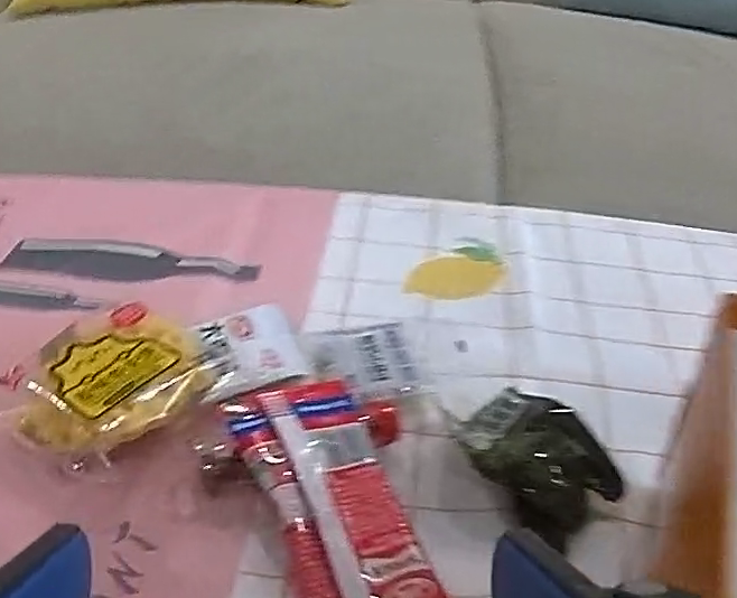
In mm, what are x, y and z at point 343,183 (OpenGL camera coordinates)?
(-19, 91, -654)

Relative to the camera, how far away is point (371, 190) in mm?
648

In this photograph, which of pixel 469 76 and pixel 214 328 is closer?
pixel 214 328

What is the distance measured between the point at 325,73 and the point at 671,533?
24.43 inches

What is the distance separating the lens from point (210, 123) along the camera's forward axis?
0.72 m

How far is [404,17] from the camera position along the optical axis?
1.00 m

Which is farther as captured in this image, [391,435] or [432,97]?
[432,97]

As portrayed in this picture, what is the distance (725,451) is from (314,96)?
0.59m

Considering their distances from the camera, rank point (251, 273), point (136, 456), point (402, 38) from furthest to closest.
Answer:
point (402, 38), point (251, 273), point (136, 456)

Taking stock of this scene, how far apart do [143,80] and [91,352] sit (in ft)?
1.56

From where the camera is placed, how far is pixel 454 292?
52.2cm

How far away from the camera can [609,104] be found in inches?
31.16

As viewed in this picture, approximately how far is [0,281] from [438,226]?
0.989ft

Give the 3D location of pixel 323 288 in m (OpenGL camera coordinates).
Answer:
(-0.028, 0.007, -0.519)

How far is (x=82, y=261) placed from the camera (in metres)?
0.53

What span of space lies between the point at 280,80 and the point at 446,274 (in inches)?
13.75

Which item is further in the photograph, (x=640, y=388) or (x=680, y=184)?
(x=680, y=184)

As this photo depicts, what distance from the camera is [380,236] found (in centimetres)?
57.6

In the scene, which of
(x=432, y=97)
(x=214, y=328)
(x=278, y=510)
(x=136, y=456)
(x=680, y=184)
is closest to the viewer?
(x=278, y=510)

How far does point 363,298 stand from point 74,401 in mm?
203

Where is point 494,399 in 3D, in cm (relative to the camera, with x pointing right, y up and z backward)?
(6.6, -5.1, -43.0)

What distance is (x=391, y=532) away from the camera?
34.0cm

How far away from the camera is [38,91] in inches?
30.53
